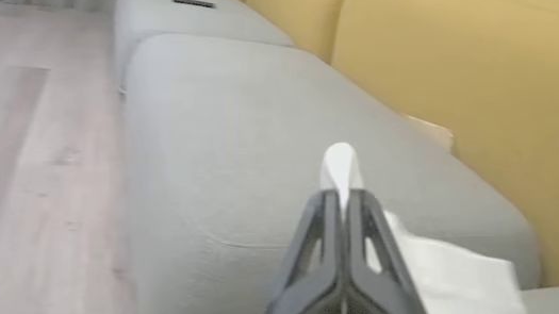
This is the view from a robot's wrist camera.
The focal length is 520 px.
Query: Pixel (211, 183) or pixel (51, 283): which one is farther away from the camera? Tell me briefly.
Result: Pixel (51, 283).
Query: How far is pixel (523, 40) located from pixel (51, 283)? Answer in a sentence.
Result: I get 0.970 m.
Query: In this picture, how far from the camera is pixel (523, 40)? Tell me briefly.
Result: Roughly 0.887 m.
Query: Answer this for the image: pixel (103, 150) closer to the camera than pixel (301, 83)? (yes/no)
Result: no
